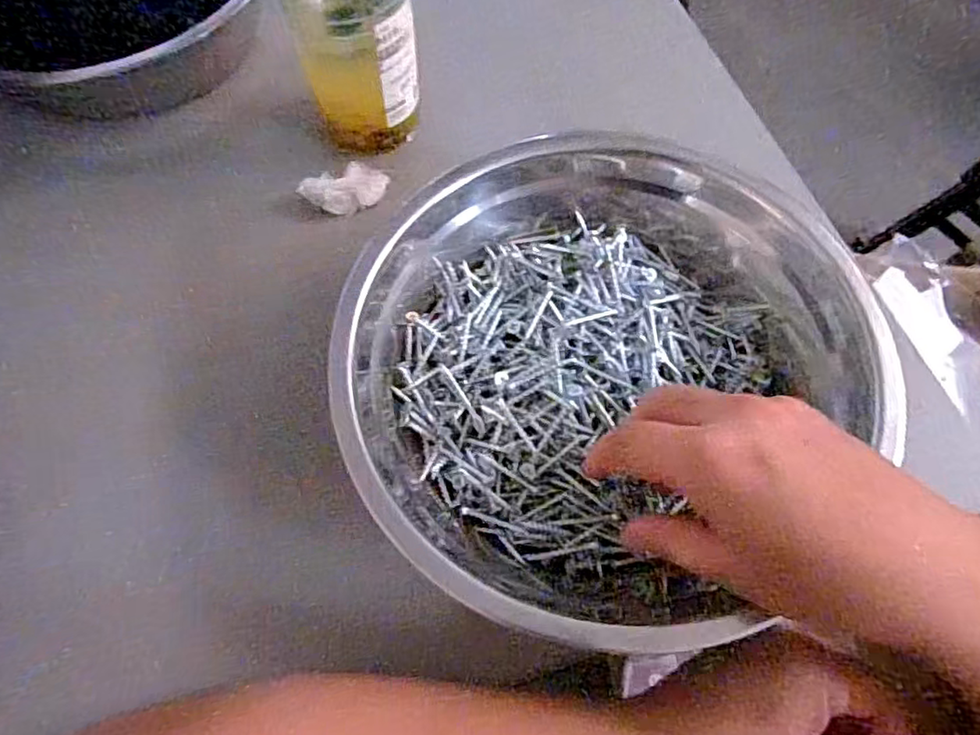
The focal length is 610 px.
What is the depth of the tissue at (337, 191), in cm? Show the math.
Opposite edges: (309, 203), (387, 175)
True size: about 5.4 cm
Apparent size = sqrt((387 - 309)^2 + (203 - 175)^2) = 83 px
Depth = focal length * true size / apparent size = 610 * 5.4 / 83 = 39.7 cm
